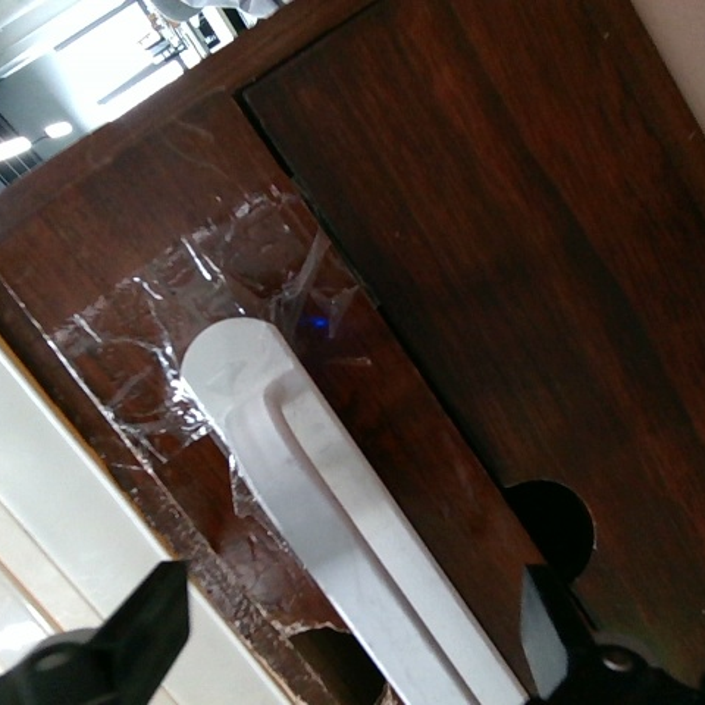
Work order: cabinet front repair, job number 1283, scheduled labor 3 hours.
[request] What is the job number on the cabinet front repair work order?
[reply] The job number is 1283.
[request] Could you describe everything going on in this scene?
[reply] A long white handle-like piece lies against a dark reddish-brown wooden surface, with shiny, crinkled clear tape around its upper end. The wood has a dark seam and cut-out holes, and black gripper fingers reach in from the bottom corners. A bright room with lights is partly visible at the top left.
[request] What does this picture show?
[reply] It shows a close-up of a white handle-like bar against dark brown wood with crinkled clear tape, seen from between the black fingers of a gripper.
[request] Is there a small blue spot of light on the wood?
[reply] Yes, there is.
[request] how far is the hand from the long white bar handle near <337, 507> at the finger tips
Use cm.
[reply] 1.8 cm
